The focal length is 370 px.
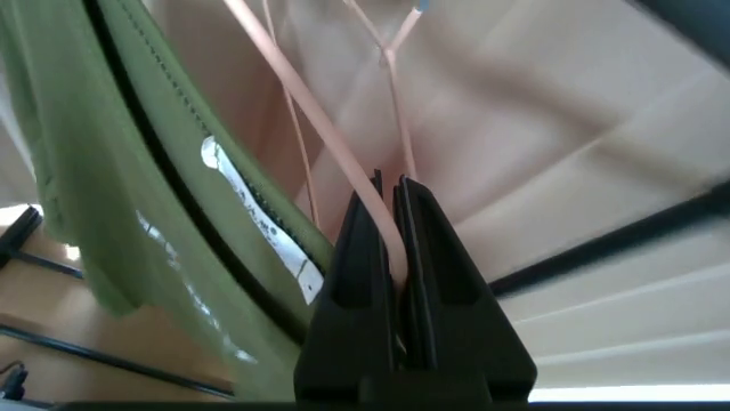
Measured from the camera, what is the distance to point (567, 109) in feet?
1.352

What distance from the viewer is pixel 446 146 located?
504 mm

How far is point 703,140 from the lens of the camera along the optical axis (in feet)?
1.406

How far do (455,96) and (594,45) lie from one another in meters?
0.143

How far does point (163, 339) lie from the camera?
944mm

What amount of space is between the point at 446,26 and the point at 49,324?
1063mm

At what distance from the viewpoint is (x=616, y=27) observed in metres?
0.329

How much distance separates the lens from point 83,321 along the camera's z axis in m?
0.894

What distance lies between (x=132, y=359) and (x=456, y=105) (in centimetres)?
95.3

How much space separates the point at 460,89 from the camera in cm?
42.7

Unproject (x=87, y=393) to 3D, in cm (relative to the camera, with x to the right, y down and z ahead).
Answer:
(-63.1, 42.4, 84.0)

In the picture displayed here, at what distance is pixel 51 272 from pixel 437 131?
1.001 metres

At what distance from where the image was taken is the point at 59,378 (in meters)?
0.834

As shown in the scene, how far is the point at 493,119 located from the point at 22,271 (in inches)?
43.50

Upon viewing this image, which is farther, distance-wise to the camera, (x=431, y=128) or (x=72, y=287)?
(x=72, y=287)

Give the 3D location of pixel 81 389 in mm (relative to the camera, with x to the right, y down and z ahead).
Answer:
(-645, 416, 840)

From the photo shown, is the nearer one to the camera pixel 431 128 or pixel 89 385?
pixel 431 128

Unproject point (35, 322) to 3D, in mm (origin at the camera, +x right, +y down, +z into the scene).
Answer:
(-764, 268, 857)

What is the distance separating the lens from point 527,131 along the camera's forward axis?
0.453 metres

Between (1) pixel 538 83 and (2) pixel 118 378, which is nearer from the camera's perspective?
(1) pixel 538 83

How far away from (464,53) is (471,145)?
13.5 cm
